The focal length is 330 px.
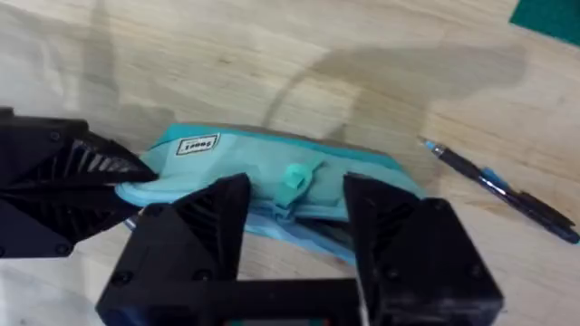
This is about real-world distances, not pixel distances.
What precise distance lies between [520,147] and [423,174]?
7.7cm

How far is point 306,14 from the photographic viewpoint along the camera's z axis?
276 millimetres

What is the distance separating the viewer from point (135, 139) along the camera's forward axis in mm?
318

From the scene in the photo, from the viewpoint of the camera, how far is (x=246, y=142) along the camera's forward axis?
0.25m

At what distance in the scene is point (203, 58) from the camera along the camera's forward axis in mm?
295

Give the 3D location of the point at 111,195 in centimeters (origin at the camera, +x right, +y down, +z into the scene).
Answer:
(-12.6, 2.5, 22.8)

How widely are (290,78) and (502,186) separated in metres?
0.20

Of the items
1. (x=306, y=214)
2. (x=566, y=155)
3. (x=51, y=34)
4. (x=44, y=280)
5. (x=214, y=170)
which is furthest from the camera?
(x=44, y=280)

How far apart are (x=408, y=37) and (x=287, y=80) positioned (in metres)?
0.10

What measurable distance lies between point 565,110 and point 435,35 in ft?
0.38

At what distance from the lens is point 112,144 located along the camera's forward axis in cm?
23.0

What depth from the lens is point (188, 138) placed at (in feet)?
0.88

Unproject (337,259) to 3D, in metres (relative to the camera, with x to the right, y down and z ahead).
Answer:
(0.040, 0.093, 0.305)

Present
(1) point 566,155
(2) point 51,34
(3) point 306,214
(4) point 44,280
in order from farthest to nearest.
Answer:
1. (4) point 44,280
2. (2) point 51,34
3. (1) point 566,155
4. (3) point 306,214

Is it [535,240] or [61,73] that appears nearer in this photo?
[535,240]

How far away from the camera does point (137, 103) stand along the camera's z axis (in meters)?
0.31

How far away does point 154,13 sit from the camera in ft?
0.97

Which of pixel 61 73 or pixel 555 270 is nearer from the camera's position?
pixel 555 270

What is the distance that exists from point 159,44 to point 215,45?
2.10 inches

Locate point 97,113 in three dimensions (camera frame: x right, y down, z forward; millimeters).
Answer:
(-190, -43, 320)

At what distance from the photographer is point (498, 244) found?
0.919ft

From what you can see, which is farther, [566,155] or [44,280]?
[44,280]

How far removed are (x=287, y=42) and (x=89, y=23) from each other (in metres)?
0.19
